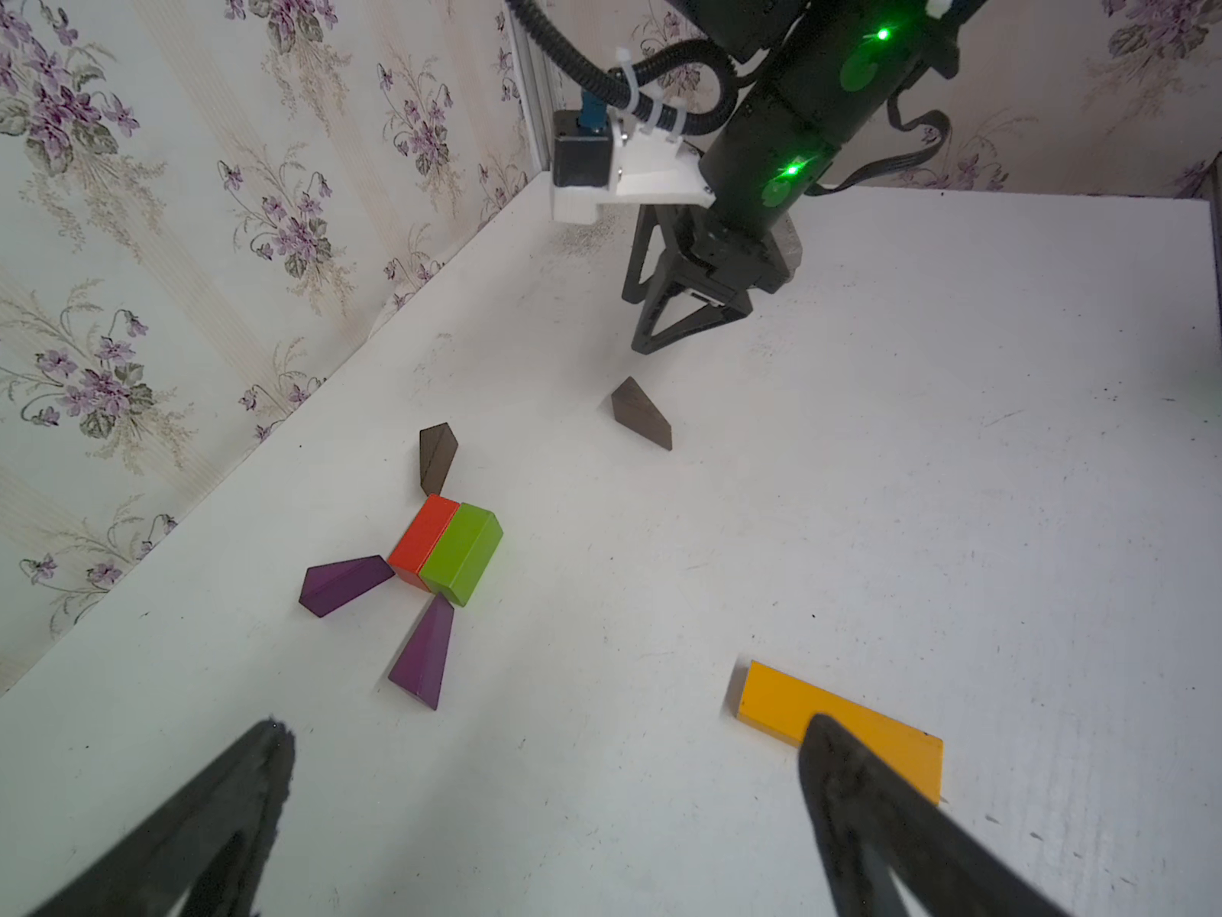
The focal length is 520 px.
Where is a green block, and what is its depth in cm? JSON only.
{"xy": [464, 549], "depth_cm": 36.3}
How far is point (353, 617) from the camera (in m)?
0.38
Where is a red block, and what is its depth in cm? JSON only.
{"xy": [408, 558], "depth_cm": 36.7}
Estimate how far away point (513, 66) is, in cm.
75.8
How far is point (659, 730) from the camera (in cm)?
29.3
